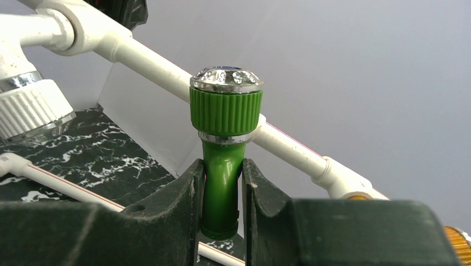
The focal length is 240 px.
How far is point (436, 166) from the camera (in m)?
0.537
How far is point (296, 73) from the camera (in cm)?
61.5
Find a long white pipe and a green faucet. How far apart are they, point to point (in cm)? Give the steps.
Long white pipe: at (15, 164), depth ≈ 45.0 cm
Green faucet: at (224, 86), depth ≈ 10.9 cm
Offset in the image plane ≈ 41.9 cm
Depth offset = 45.0 - 10.9 = 34.1 cm
Straight-line distance = sqrt(offset in the image plane^2 + depth offset^2) = sqrt(41.9^2 + 34.1^2) = 54.0 cm
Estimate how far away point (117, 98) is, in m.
0.821
